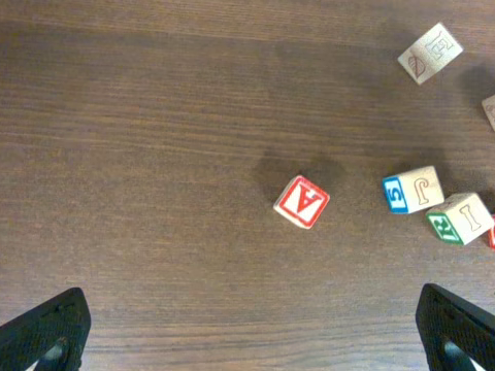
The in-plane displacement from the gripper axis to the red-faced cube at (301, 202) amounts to 3.5 cm right and 4.9 cm down.
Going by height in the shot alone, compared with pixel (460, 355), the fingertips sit higher.
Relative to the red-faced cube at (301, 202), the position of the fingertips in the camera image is lower.
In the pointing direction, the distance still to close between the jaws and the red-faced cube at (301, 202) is 15.0 cm.
